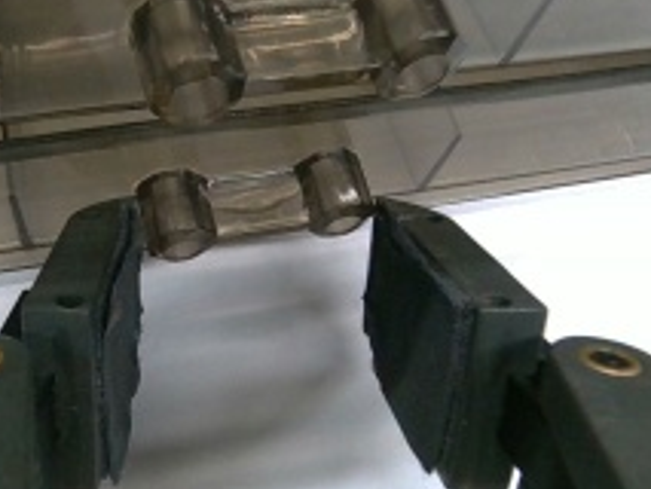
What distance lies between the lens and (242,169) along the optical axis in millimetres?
96

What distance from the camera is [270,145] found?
9.3 centimetres

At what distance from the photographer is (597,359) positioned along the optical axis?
2.92 inches

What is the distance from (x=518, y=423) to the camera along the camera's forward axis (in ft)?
0.249

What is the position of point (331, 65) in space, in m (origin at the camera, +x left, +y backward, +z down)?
(0.000, -0.074, -0.020)

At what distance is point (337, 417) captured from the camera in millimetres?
109

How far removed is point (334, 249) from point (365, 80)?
0.161 ft

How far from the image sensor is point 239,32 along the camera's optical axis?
7.1 cm

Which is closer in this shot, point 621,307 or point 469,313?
point 469,313

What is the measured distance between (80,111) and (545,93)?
0.072m

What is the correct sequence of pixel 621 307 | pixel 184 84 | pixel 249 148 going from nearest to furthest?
pixel 184 84, pixel 249 148, pixel 621 307

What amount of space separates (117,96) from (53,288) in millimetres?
26

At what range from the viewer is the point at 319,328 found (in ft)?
0.378

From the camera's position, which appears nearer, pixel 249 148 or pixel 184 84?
pixel 184 84

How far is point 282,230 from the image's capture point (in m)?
0.116

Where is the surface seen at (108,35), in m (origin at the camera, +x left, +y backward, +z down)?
(0.024, -0.071, -0.023)

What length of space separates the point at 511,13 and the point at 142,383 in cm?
7.5

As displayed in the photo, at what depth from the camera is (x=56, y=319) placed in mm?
66

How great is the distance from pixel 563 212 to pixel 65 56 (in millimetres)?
102

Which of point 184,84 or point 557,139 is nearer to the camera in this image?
point 184,84

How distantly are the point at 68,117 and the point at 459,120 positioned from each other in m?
0.056

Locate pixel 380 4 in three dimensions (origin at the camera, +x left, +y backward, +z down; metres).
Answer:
(-0.006, -0.076, -0.027)

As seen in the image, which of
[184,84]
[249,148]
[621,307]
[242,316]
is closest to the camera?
[184,84]
